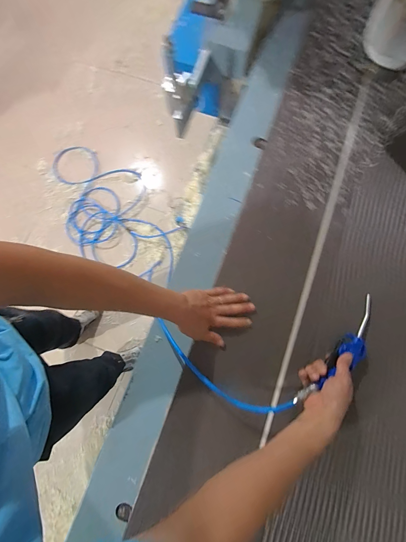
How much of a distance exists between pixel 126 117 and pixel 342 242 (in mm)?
1546

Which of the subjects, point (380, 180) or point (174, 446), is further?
point (380, 180)

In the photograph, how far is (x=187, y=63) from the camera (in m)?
0.838

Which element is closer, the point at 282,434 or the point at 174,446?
the point at 282,434

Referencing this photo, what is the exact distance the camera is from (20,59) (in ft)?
5.873

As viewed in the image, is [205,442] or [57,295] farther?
[205,442]

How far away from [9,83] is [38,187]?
0.894 metres

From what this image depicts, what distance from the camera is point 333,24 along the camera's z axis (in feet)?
2.363

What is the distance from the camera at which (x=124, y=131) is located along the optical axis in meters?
1.603

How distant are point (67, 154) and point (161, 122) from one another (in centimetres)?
59.6

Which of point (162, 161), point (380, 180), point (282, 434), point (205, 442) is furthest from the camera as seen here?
point (162, 161)

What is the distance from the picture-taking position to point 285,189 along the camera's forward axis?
64.0 cm

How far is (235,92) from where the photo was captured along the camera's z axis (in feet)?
3.000

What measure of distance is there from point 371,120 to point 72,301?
80.9cm

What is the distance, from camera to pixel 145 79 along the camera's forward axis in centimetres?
163.3

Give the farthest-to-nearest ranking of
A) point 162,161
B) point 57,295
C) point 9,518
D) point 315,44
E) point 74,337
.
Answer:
1. point 162,161
2. point 74,337
3. point 315,44
4. point 57,295
5. point 9,518

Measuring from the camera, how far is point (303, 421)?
44.5 centimetres

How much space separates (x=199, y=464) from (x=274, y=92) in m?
0.925

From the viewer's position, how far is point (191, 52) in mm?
837

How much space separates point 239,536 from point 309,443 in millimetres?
160

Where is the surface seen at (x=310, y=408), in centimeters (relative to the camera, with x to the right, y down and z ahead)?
(18.9, 24.1, 46.0)

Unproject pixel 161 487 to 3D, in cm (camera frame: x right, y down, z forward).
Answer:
(-7.9, 41.0, 49.8)

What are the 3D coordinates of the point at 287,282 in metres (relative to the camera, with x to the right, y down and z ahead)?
(0.198, 0.027, 0.618)
